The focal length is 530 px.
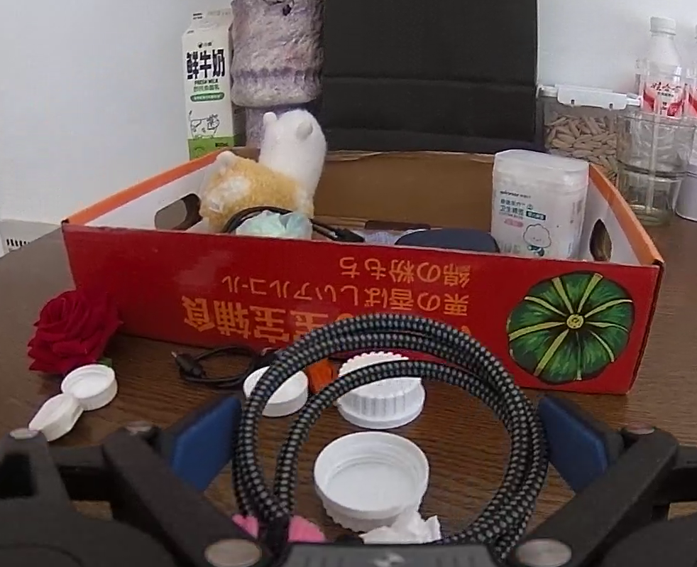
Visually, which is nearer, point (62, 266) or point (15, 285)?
point (15, 285)

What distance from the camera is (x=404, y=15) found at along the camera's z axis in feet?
1.778

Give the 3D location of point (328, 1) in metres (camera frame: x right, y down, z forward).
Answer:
(-0.028, -0.333, 0.564)

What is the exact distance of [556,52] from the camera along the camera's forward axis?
0.585m

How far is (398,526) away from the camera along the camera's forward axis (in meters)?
0.160

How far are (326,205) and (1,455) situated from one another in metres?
0.417

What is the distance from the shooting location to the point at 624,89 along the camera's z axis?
22.47 inches

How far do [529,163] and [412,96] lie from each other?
0.891 ft

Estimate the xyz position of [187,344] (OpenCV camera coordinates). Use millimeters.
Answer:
(-93, 35, 293)

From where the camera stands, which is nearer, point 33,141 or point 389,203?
point 389,203

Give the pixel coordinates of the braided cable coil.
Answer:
[400,369]

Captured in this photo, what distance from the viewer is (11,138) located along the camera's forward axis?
1.016 m

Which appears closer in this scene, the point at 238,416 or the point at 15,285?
the point at 238,416

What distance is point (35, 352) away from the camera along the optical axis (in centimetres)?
25.7

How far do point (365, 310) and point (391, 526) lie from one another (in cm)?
10.9

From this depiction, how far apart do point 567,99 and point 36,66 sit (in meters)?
1.020

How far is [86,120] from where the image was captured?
2.973 feet

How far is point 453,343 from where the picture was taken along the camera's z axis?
131 mm

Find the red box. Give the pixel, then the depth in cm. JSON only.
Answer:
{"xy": [307, 288], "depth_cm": 25.0}
